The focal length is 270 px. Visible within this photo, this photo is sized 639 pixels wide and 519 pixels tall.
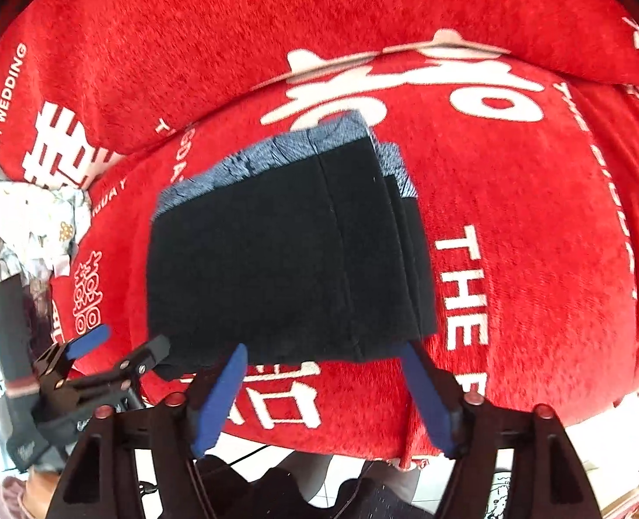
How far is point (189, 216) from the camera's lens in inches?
9.45

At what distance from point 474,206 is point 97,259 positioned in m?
0.660

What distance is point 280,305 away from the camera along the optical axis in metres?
0.197

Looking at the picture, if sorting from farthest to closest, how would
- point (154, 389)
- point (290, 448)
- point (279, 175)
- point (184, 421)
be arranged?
point (154, 389), point (290, 448), point (279, 175), point (184, 421)

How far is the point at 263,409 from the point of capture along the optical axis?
269 millimetres

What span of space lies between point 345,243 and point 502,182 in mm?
173

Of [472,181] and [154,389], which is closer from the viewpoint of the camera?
[472,181]

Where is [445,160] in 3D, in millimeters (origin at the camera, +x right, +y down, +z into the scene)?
(123, -99, 235)

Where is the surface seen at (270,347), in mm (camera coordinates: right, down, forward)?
(-37, 65, 194)

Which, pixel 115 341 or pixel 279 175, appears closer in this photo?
pixel 279 175

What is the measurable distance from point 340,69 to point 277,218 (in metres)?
0.260

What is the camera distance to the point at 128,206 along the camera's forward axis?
0.430 metres

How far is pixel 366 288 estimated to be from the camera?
7.14 inches

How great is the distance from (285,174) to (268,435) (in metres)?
0.290

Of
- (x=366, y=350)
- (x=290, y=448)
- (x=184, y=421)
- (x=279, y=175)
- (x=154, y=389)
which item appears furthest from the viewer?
(x=154, y=389)

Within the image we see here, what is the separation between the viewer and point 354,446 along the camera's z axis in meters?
0.242

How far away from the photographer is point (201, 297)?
0.734ft

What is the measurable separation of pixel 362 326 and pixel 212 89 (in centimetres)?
36.9

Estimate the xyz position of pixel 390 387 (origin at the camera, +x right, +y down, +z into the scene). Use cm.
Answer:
(6.5, 11.7, 22.3)

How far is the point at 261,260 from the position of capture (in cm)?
20.8

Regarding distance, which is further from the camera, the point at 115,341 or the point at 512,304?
the point at 115,341

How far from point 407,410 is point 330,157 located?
0.231 metres

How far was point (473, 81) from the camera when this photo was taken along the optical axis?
0.795ft
